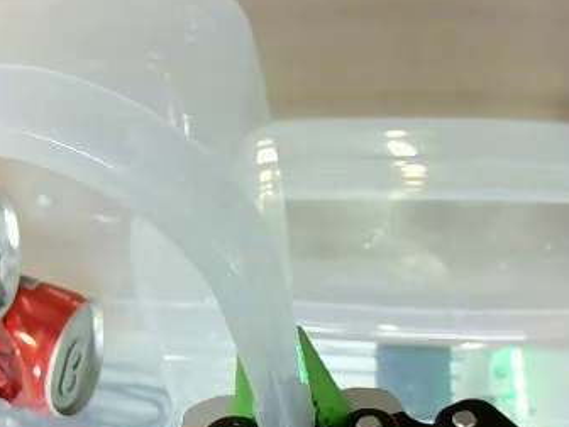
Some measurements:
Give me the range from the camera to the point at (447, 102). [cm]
31.5 cm
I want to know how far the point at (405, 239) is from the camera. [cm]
37.0 cm
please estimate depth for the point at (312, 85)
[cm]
31.9 cm
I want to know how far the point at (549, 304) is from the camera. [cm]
38.5 cm
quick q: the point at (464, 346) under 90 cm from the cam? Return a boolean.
True
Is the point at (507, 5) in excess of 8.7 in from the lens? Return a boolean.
True
